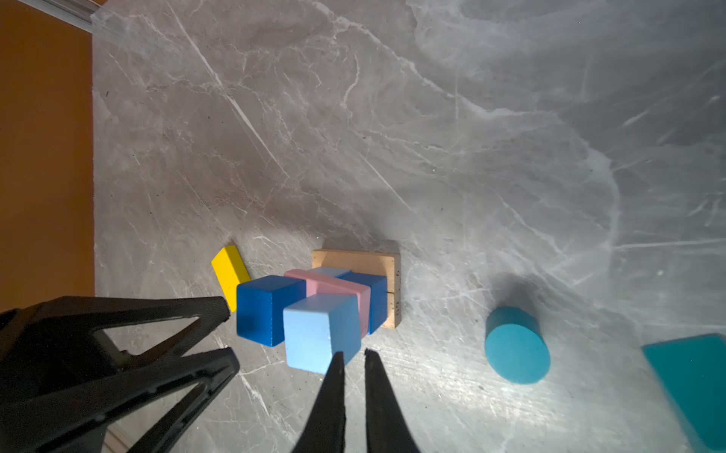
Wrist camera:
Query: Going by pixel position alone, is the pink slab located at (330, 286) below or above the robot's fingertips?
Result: In the 2D image, the pink slab located at (330, 286) is above the robot's fingertips.
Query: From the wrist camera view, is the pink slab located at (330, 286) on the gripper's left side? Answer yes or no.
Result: yes
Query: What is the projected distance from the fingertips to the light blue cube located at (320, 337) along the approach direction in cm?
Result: 2.5 cm along the approach axis.
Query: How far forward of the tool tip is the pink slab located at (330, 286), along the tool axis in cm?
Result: About 6.1 cm.
